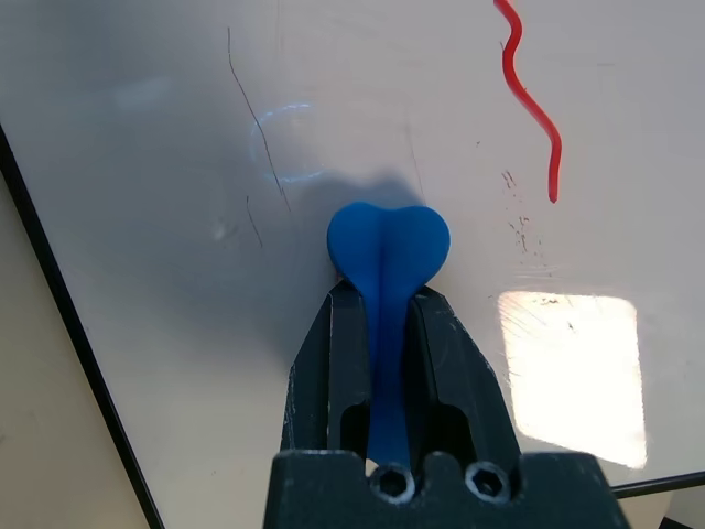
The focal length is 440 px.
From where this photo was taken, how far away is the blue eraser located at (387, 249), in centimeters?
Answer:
About 10.9 centimeters.
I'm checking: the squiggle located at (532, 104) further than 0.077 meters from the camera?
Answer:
Yes.
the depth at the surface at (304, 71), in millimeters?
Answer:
About 113 millimeters.
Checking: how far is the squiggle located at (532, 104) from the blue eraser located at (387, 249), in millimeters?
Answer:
About 60 millimeters.
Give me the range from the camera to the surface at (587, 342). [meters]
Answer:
About 0.142 meters.
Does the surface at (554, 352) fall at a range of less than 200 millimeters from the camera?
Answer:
Yes.
